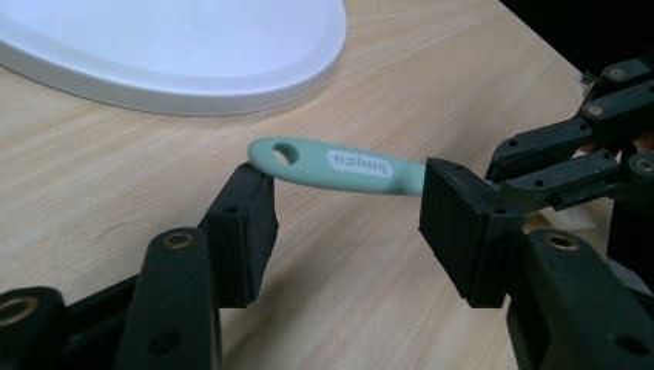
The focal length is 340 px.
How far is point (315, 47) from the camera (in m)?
0.187
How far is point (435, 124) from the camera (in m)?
0.216
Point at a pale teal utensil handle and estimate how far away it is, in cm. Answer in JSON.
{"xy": [313, 164], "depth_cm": 8.7}
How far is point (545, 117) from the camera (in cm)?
29.3
